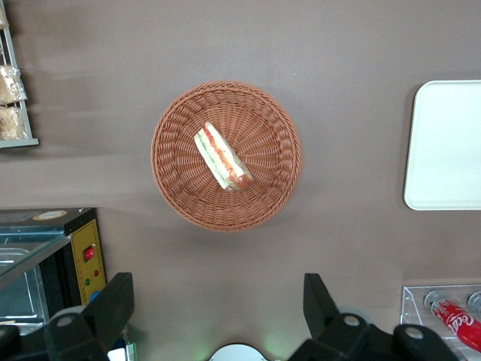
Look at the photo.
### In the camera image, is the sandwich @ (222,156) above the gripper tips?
Yes

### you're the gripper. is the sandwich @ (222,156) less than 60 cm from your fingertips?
Yes

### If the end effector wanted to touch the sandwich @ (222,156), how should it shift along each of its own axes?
Left 2.1 cm, up 4.1 cm, forward 37.0 cm

